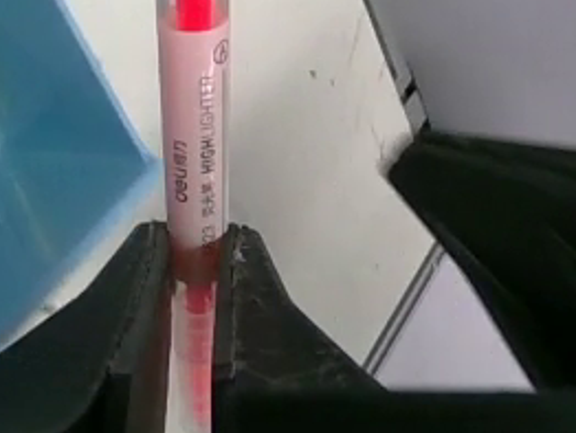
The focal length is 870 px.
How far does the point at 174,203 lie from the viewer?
136 millimetres

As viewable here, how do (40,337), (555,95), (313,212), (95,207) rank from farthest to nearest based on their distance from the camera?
(555,95), (313,212), (95,207), (40,337)

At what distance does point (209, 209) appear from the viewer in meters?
0.136

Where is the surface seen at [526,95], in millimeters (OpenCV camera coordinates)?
(140, -72, 515)

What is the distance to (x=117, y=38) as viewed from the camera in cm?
31.3

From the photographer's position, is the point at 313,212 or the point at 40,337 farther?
the point at 313,212

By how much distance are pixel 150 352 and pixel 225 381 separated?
1.9cm

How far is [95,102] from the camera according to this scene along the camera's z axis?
0.228 meters

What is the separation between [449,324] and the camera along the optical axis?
1.768 feet

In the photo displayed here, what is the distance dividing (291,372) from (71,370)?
0.070 feet

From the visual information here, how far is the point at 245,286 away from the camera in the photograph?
11.2 cm

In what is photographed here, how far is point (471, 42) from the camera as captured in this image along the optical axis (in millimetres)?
504

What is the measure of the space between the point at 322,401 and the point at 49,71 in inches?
8.32

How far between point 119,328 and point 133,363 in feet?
0.034

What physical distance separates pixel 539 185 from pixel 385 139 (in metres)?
0.287

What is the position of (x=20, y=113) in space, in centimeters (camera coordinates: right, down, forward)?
(-8.0, -3.1, 25.4)

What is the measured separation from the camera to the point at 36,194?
9.53 inches

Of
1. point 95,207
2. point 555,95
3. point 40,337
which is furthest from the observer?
point 555,95

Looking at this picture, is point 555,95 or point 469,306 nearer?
point 555,95

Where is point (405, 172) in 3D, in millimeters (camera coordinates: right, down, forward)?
(27, -10, 200)

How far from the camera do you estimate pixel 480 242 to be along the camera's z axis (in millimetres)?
199

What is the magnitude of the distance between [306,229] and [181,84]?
0.298 metres
